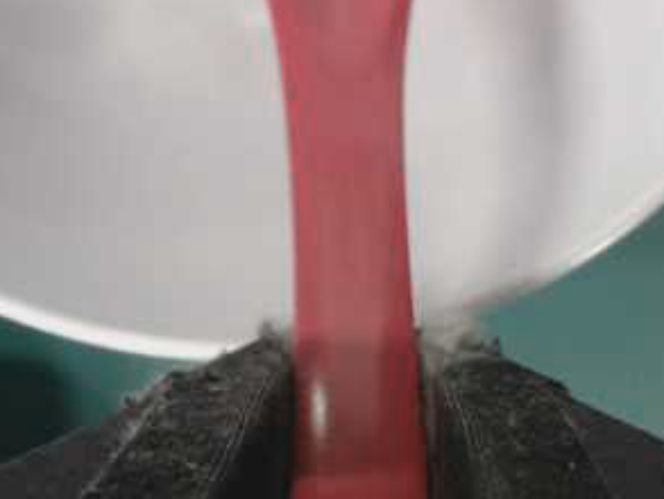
Q: Distance of the spot at pixel 134,345 from camera < 130 mm?
A: no
Q: For this image, determine the depth of the spot at pixel 173,237. Reply in plain English.
A: Around 206 mm.
Q: which is deeper the spot at pixel 320,1 or the spot at pixel 590,495
Reply in plain English.
A: The farther one is the spot at pixel 320,1.
Q: Would you say the spot at pixel 606,386 is behind the spot at pixel 633,443, depth-wise, from the camera's view?
A: yes
